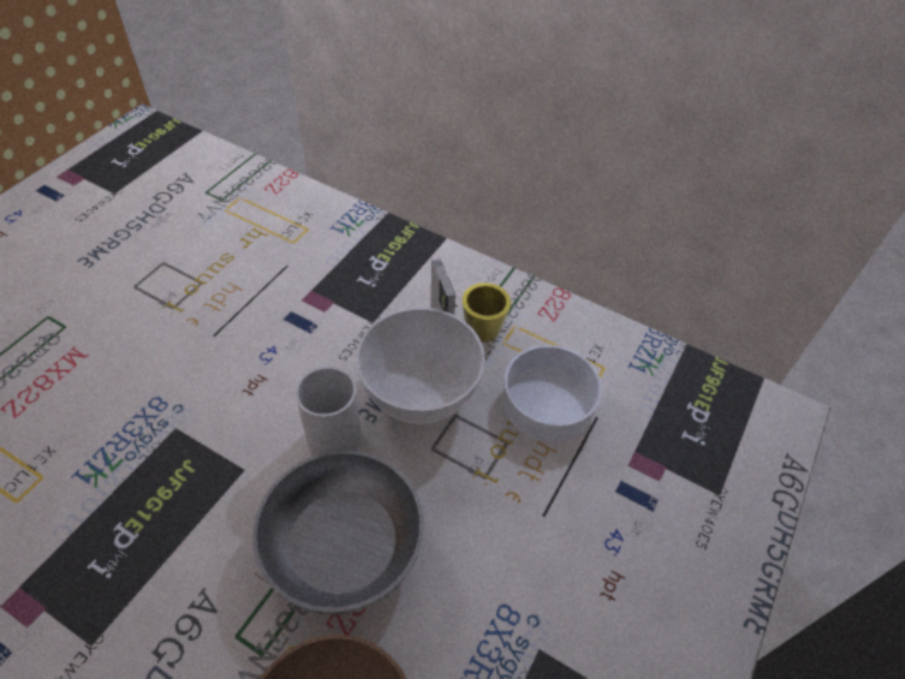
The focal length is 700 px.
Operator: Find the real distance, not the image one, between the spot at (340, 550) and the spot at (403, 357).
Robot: 197 mm
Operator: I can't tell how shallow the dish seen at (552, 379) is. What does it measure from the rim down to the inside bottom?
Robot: 28 mm
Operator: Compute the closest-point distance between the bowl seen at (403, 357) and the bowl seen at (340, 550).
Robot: 41 mm
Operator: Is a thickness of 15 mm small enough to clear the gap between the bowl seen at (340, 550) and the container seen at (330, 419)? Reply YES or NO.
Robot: NO
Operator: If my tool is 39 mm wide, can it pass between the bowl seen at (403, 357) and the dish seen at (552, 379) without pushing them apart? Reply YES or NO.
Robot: NO
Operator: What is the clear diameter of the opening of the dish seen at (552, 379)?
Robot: 84 mm
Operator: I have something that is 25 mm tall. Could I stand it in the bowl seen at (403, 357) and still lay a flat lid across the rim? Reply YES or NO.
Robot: YES
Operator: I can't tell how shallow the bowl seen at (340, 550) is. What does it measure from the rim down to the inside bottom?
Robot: 30 mm
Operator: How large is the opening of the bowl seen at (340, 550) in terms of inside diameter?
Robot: 125 mm
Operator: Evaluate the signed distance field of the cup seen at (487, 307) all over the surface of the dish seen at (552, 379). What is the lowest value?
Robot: 39 mm
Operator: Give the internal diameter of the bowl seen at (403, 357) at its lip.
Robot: 109 mm
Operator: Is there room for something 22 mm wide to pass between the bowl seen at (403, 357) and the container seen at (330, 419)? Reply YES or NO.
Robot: NO
